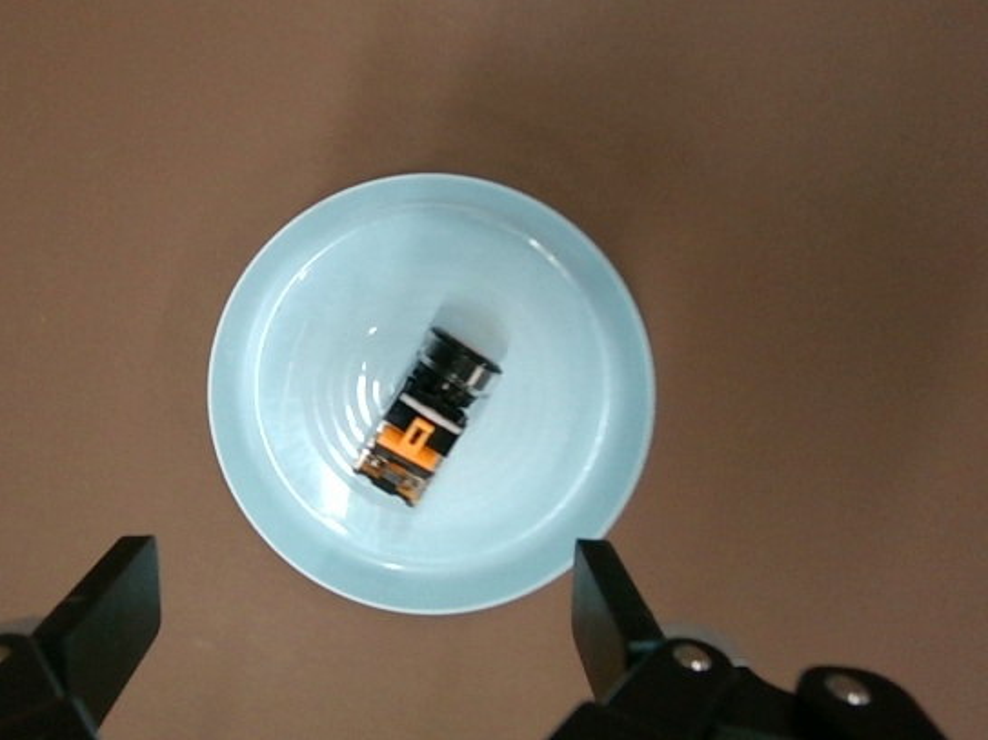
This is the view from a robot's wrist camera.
In gripper coordinates, how is the switch seen at (430,417) offset from the fingertips? Use a full sentence. Reaching the switch seen at (430,417) means the fingers travel 1.7 cm right, 1.2 cm up and 10.9 cm forward.
teleop check: sideways distance from claw to the plate seen at (279,486)? Use a full sentence. I need to move sideways to line up with the plate seen at (279,486), and the move is 4.7 cm left.
Depth to the plate seen at (279,486), please. Use a full sentence. The z-distance from the camera to the plate seen at (279,486) is 30.6 cm.
